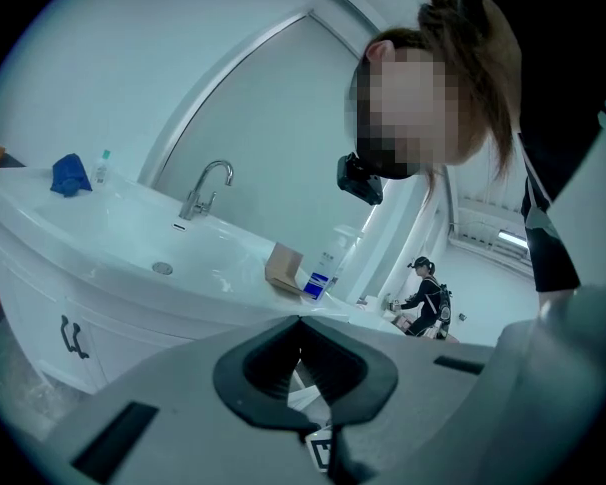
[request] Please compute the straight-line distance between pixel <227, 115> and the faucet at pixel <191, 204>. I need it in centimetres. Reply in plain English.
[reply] About 53.9cm, straight-line.
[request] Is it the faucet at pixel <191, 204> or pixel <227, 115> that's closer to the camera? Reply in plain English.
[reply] The faucet at pixel <191, 204> is closer to the camera.
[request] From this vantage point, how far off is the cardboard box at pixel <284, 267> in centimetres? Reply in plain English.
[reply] Looks like 54.7cm.
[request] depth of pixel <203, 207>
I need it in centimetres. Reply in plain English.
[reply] 52.7cm, roughly.
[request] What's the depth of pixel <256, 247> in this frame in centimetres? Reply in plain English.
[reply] Roughly 67.5cm from the viewpoint.
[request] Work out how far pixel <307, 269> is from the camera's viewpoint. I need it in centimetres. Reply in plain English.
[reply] Looks like 123.2cm.
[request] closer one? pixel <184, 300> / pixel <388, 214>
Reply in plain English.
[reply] Pretty sure it's pixel <184, 300>.
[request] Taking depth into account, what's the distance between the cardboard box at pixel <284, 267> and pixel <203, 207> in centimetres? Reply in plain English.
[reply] Somewhere around 40.0cm.
